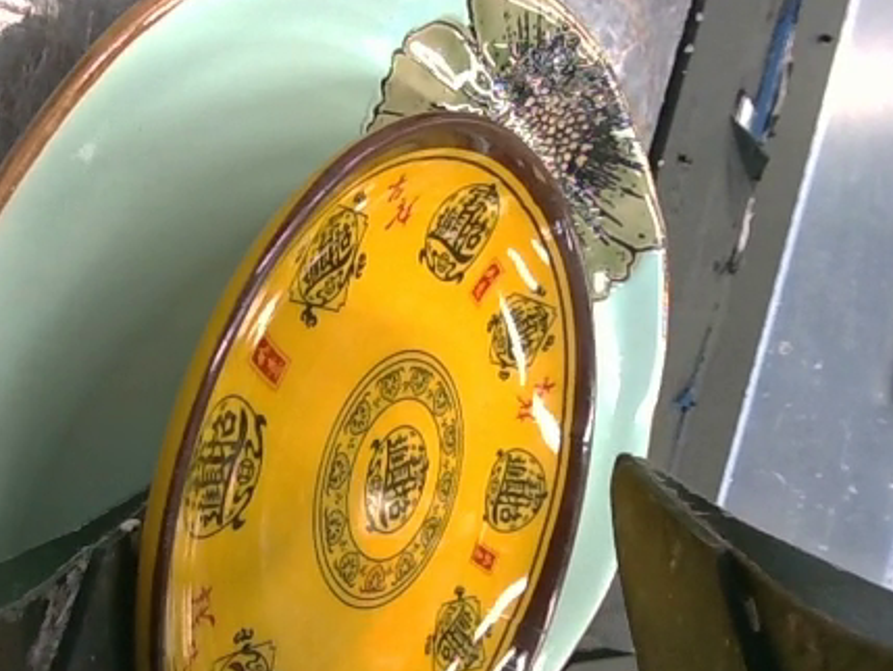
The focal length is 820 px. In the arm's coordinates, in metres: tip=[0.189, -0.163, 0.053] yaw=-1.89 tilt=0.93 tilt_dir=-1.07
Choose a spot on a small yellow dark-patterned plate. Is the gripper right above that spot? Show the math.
Small yellow dark-patterned plate: at (369, 488)
Spot straight below the gripper: (352, 454)
Gap right in the picture ≈ 0.006 m
Gap up in the picture ≈ -0.010 m
Picture right, in the arm's axes = (cos(yaw), sin(yaw)) = (cos(-1.89), sin(-1.89)) = (-0.314, -0.949)
Picture up, in the arm's axes = (-sin(yaw), cos(yaw)) = (0.949, -0.314)
Move = gap right × picture right + gap up × picture up = 0.006 × (-0.314, -0.949) + (-0.010) × (0.949, -0.314) = (-0.011, -0.003) m
New position = tip + move = (0.189, -0.163) + (-0.011, -0.003) = (0.178, -0.166) m
Length of the move = √((-0.011)² + (-0.003)²) = 0.011 m
Lined up (within 0.02 m)? 0.011 < 0.02, so yes
